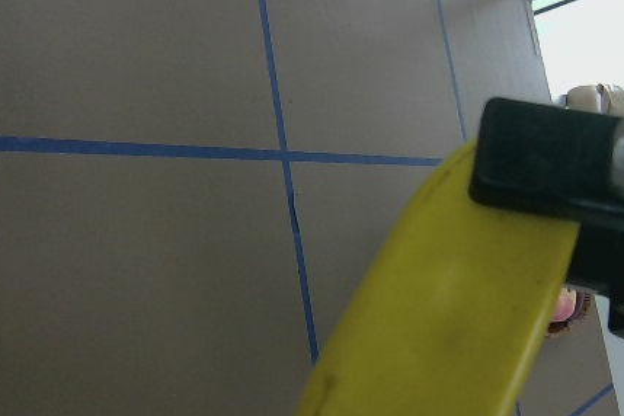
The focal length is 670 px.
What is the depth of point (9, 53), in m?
0.465
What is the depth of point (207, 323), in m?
0.545
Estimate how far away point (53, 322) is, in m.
0.447
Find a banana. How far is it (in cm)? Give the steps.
Location: (416, 380)
Opposite edges: (344, 316), (521, 386)
Apparent size = √((521 - 344)² + (386 - 316)²) = 190 px
Real size ≈ 3.6 cm
Depth = focal length · real size / apparent size = 670 · 3.6 / 190 = 12.7 cm
